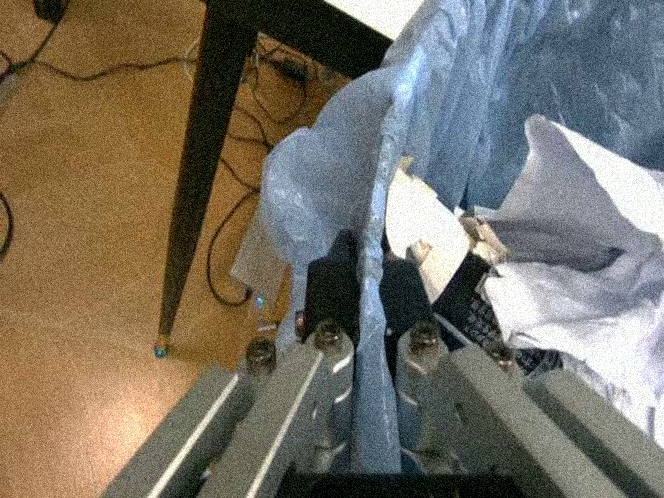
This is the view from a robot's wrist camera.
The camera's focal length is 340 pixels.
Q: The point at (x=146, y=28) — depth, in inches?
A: 44.7 inches
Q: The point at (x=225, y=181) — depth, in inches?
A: 40.8 inches
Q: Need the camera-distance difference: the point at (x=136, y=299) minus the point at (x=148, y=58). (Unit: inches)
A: -10.6 inches
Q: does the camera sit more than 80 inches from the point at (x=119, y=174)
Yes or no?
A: no
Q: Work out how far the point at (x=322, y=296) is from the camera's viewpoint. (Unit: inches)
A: 4.2 inches
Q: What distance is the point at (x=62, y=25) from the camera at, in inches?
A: 40.3 inches
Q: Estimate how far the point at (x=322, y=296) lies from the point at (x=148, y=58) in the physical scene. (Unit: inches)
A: 49.2 inches
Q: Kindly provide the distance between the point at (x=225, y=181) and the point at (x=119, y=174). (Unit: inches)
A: 11.1 inches
